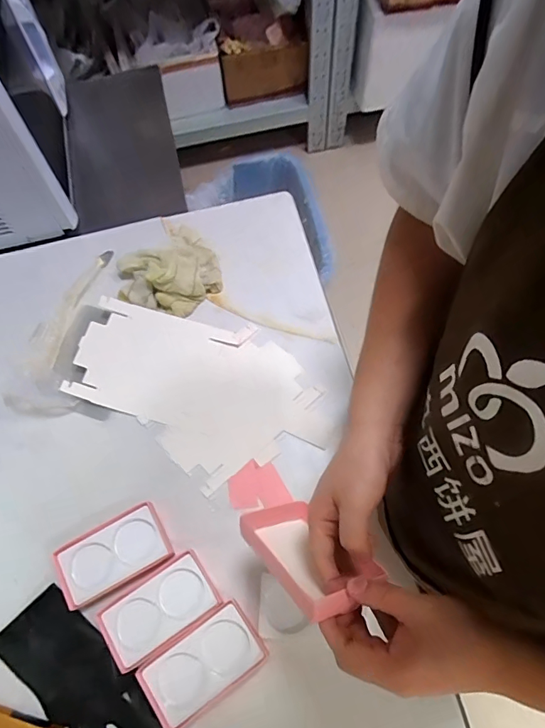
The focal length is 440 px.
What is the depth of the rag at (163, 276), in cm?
72.3
